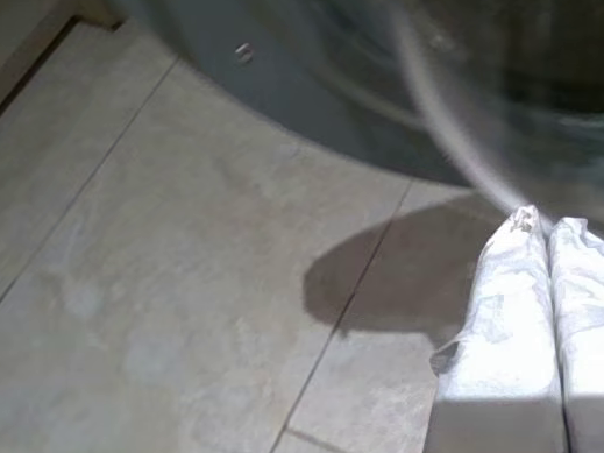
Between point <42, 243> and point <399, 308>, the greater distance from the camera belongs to point <42, 243>.
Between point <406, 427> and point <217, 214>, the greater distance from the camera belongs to point <217, 214>.
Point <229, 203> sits 0.933m from the camera.
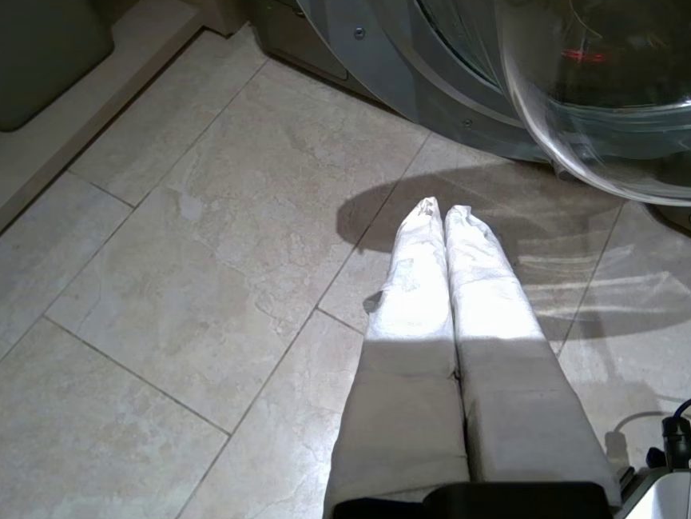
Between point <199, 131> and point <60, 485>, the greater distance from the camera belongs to point <199, 131>.
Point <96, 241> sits 0.902m from the camera.
